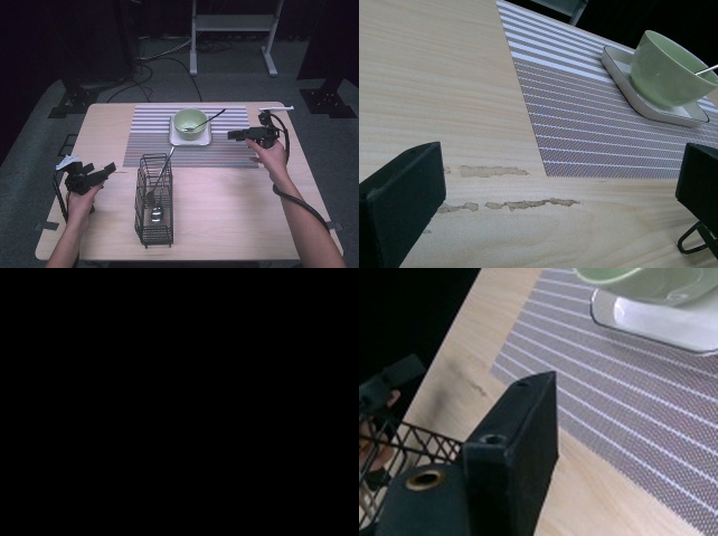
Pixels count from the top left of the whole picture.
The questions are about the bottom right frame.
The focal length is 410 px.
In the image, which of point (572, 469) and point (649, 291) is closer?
point (649, 291)

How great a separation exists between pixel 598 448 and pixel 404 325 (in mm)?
995

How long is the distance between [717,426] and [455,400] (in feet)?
1.152

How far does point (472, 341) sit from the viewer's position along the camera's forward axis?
527mm

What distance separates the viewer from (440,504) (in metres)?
0.066

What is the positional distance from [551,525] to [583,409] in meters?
0.083

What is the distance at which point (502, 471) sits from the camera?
0.072 m

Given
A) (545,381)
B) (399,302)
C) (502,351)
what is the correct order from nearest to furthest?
(545,381), (502,351), (399,302)

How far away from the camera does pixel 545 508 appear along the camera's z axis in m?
0.301

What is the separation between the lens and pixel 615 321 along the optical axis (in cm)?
29.4

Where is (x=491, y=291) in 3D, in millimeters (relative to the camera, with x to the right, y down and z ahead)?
(-59, -143, 540)

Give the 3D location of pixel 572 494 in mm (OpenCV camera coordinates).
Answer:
(24, 62, 282)

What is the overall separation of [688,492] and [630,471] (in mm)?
45

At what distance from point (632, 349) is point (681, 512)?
120mm

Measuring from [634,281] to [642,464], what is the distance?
10.7cm

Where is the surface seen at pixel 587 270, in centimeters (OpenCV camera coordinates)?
(3.0, -8.1, 24.5)

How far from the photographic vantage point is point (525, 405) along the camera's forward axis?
0.086m

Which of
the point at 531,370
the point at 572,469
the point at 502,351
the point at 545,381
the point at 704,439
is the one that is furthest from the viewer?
the point at 502,351

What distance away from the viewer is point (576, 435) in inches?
11.82

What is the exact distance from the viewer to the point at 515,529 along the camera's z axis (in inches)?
3.01

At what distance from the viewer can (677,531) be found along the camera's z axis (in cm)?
20.6

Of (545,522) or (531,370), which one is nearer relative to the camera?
(545,522)

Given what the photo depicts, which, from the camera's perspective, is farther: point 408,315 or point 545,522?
point 408,315
